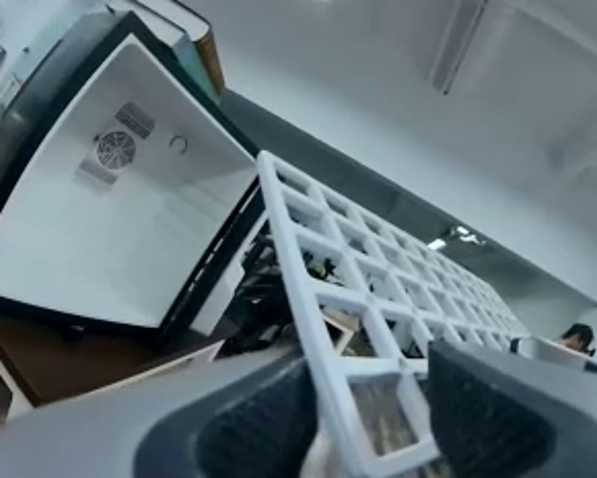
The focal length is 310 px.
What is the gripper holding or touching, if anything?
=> The gripper is holding a white lattice panel with rectangular openings.
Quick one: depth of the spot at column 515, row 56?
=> It's about 1.94 meters away.
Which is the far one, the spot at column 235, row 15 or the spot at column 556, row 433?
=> That's the spot at column 235, row 15.
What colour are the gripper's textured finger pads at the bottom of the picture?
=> Dark grey or black
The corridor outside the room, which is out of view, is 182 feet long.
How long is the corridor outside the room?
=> The corridor is 182 feet long.
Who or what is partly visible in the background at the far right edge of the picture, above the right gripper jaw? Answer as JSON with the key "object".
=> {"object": "person"}
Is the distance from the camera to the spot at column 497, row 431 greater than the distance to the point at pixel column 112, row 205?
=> no
